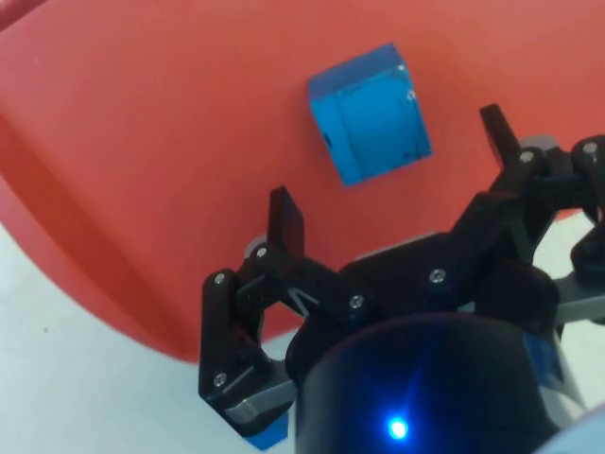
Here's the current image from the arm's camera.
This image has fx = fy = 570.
Input: is the small blue block at pixel column 364, row 104 thinner than 0.07 m across
(Y/N)
Output: Y
